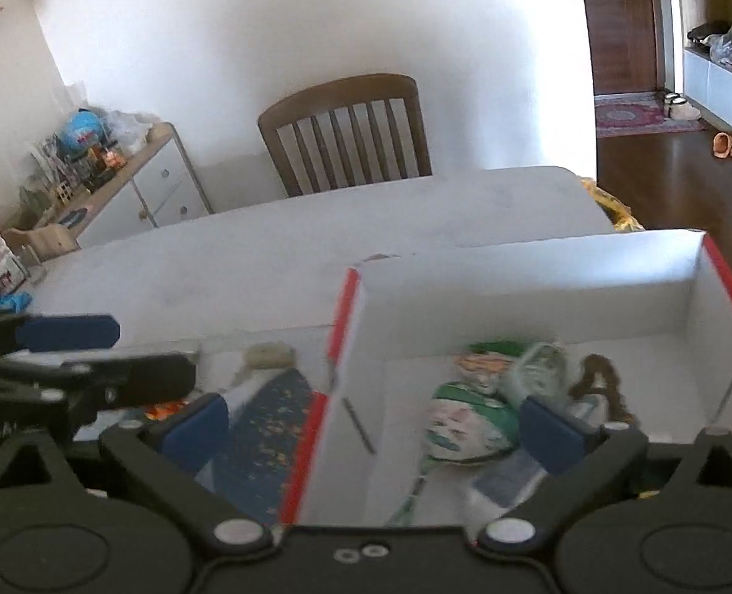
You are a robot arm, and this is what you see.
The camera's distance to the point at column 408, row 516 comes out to 0.297 m.
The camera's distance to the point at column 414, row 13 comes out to 1.068 m.
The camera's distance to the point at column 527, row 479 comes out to 0.238 m.
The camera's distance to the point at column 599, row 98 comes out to 2.486 m.
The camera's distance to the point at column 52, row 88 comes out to 1.157 m.
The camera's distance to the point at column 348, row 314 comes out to 0.326 m.
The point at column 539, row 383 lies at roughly 0.310 m from the camera.
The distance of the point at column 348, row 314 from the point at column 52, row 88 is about 1.503 m.
